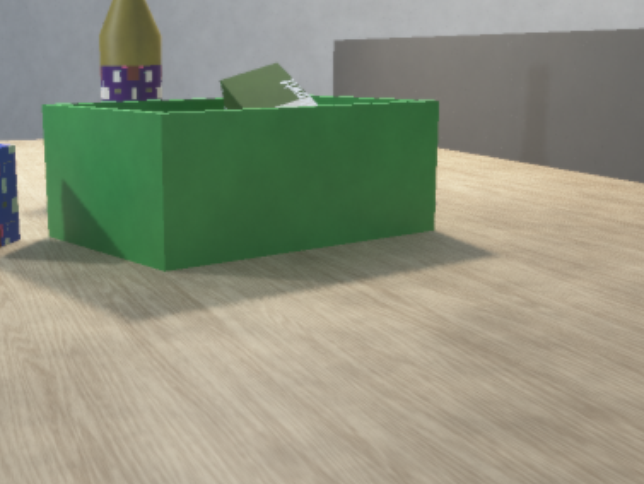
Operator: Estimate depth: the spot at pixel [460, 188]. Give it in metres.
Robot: About 1.273 m from the camera.
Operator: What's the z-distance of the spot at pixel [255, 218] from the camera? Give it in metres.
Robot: I'd estimate 0.830 m.
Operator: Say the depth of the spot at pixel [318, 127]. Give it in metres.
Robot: The camera is 0.861 m from the spot at pixel [318, 127].
